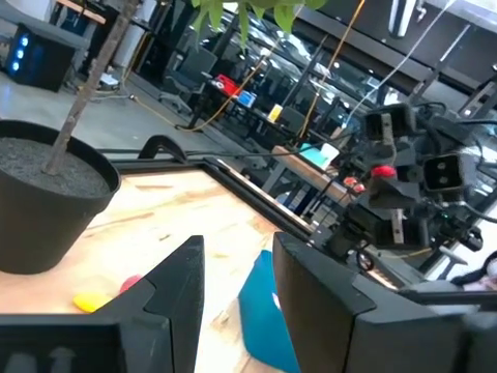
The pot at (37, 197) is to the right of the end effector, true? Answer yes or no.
no

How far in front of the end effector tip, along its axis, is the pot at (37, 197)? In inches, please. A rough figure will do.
The fingertips would draw even with the pot at (37, 197) after a forward move of 5 inches.

